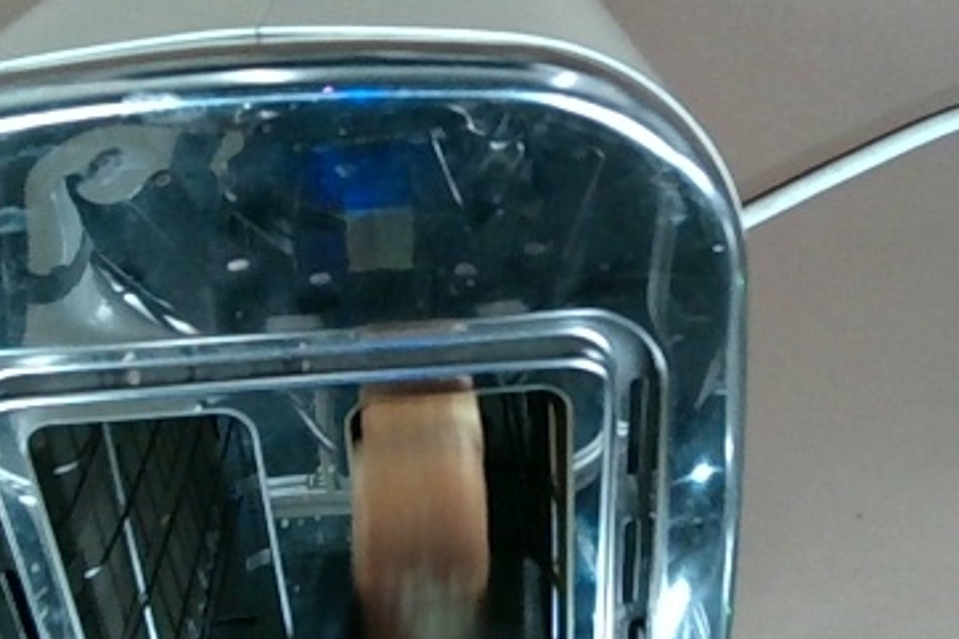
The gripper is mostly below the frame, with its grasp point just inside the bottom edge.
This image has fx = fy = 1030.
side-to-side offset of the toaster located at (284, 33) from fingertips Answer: 2.1 cm left
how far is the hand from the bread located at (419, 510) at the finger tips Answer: Around 2.9 cm
